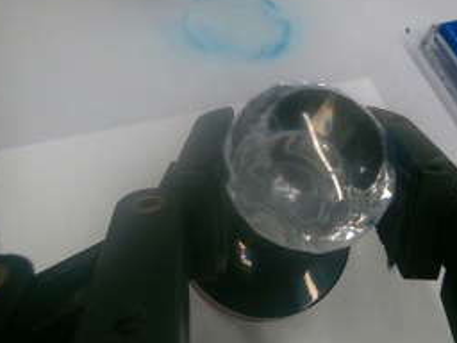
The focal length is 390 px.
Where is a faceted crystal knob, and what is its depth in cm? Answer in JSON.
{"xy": [311, 172], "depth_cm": 8.2}
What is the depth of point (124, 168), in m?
0.133
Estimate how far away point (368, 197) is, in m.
0.081
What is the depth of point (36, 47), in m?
0.152
